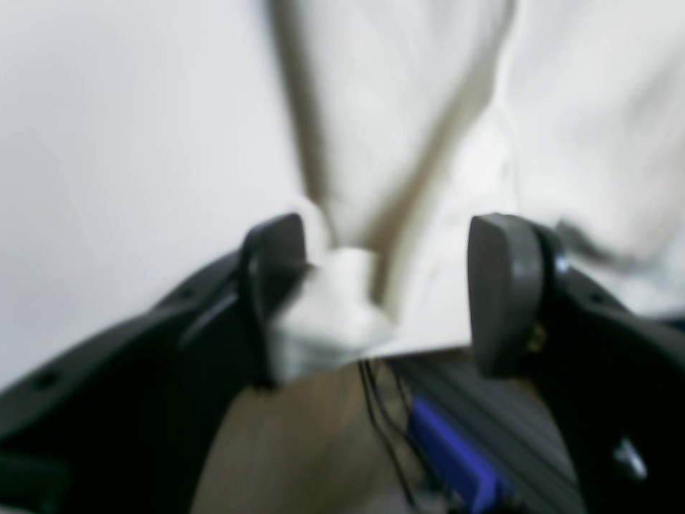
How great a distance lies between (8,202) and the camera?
0.108 m

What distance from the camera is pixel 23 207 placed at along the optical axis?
11.0 cm

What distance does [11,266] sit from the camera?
0.113 meters

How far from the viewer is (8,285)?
115mm

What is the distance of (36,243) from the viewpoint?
11.4 cm

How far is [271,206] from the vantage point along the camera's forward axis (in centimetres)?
13.9

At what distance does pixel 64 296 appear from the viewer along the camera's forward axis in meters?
0.121

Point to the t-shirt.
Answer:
(334, 315)

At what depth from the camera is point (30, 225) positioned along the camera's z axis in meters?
0.112
